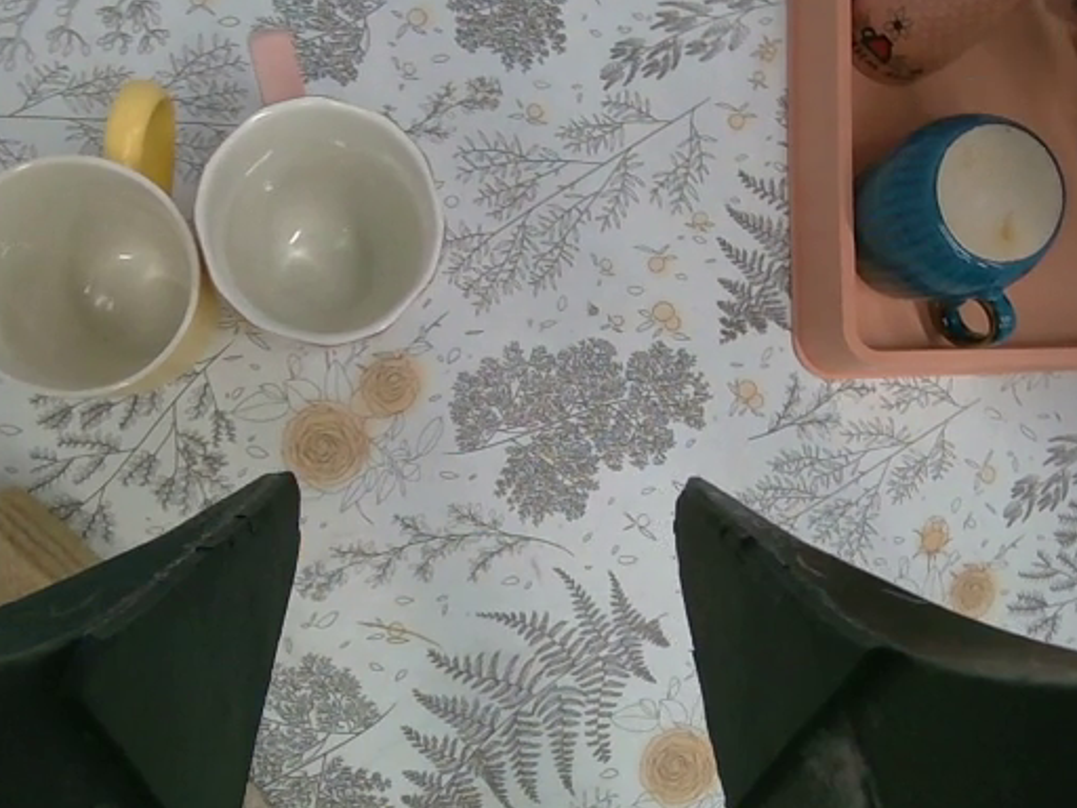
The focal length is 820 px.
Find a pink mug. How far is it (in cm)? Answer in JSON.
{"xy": [320, 219], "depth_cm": 38.1}
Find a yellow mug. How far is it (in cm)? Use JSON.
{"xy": [70, 274], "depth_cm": 34.6}
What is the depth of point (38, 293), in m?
0.318
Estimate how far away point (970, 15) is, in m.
0.361
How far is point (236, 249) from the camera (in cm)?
28.9
